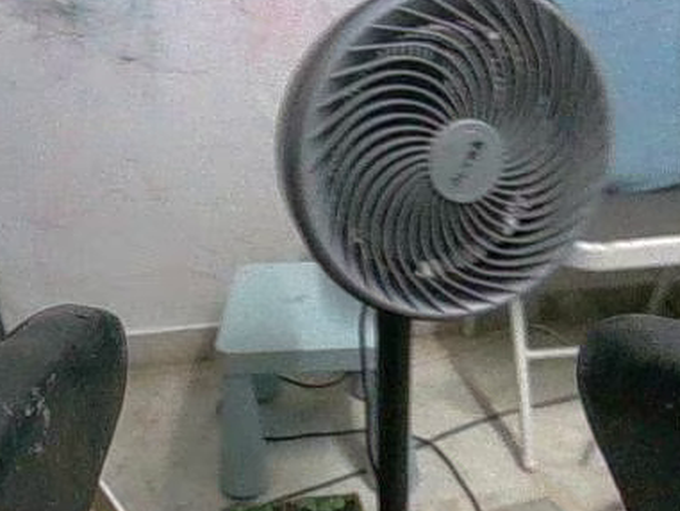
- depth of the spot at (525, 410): 1.172m.
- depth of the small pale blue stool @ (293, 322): 1.102m.
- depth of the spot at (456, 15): 0.546m.
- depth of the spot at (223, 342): 1.062m.
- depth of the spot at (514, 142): 0.586m.
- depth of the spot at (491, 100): 0.572m.
